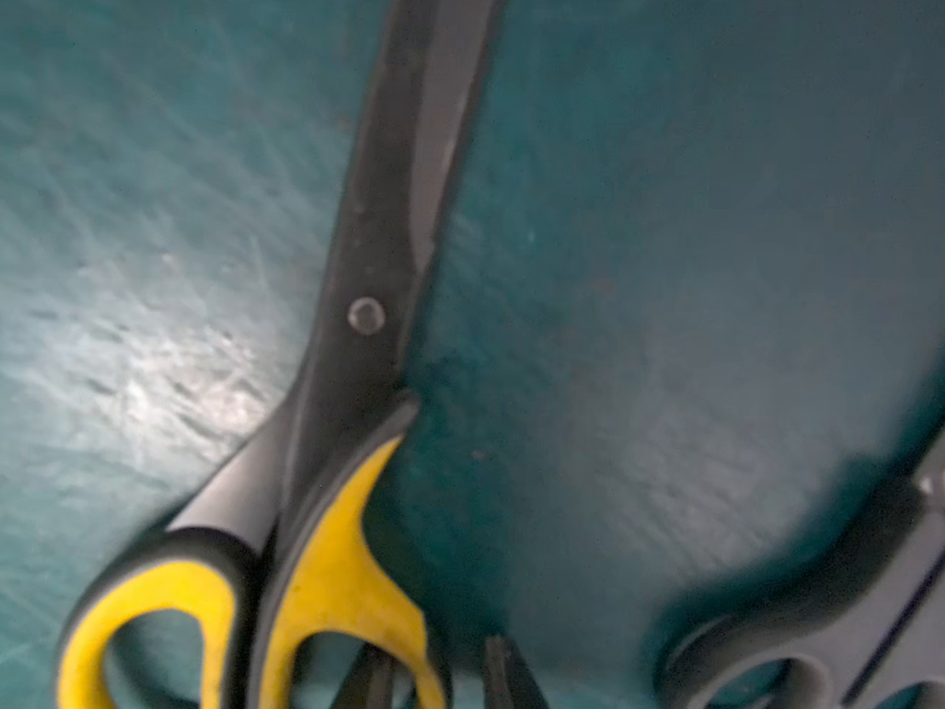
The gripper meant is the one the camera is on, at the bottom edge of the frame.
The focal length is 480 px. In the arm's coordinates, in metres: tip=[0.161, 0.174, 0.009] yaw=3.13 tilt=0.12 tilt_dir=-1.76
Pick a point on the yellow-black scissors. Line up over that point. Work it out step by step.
Yellow-black scissors: pixel (363, 314)
Spot straight below the gripper: (414, 682)
Gap right in the picture ≈ -0.009 m
Gap up in the picture ≈ 0.068 m
Picture right, in the arm's axes = (cos(yaw), sin(yaw)) = (cos(3.13), sin(3.13)) = (-1.000, 0.012)
Picture up, in the arm's axes = (-sin(yaw), cos(yaw)) = (-0.012, -1.000)
Move = gap right × picture right + gap up × picture up = -0.009 × (-1.000, 0.012) + 0.068 × (-0.012, -1.000) = (0.008, -0.068) m
Goal = tip + move = (0.161, 0.174) + (0.008, -0.068) = (0.169, 0.106) m
Length of the move = √(0.008² + (-0.068)²) = 0.068 m
Lined up to begin with (within 0.02 m)? 0.068 ≥ 0.02, so no
